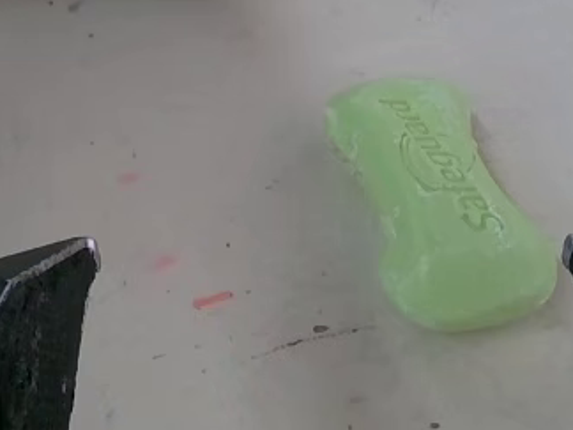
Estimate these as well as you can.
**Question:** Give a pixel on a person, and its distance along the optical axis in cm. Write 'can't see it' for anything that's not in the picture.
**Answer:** can't see it

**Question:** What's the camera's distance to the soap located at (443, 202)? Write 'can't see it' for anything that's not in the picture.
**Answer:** About 19.8 cm from the camera.

